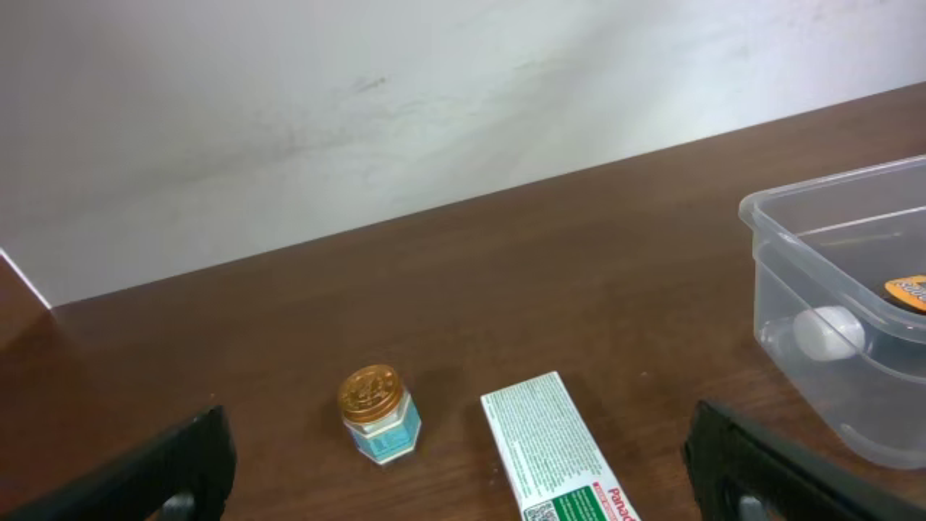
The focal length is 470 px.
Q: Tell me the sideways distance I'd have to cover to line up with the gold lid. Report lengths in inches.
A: 2.2 inches to the left.
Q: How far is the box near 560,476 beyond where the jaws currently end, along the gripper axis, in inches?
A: ~3.5 inches.
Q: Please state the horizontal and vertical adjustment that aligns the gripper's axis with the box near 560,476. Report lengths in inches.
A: 1.9 inches to the right, then 4.8 inches down.
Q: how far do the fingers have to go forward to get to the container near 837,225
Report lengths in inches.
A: ~7.5 inches.
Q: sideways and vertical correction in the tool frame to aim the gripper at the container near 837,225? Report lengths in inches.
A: 8.8 inches to the right, then 1.2 inches down.
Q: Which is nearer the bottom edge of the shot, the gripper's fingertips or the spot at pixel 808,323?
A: The gripper's fingertips.
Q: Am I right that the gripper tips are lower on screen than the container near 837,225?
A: Yes.
